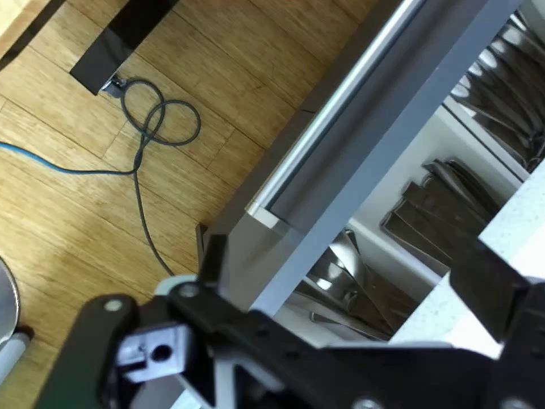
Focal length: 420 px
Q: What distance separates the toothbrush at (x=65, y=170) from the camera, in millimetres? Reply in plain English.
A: I can't tell, because I don't see any toothbrush.
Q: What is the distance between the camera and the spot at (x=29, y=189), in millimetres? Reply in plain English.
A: The spot at (x=29, y=189) sits about 1068mm away.
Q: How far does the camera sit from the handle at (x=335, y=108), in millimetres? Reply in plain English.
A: Close to 364mm.
